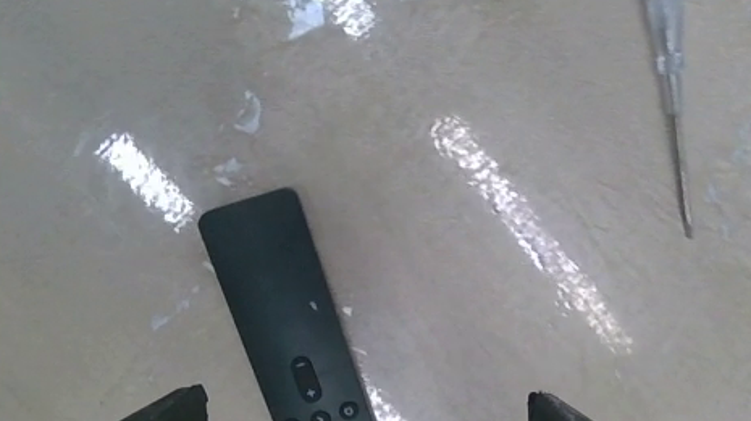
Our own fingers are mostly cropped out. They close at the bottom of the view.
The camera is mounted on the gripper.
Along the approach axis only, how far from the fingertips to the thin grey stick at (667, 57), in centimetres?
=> 14.8cm more.
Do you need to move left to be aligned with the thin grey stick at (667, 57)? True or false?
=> False
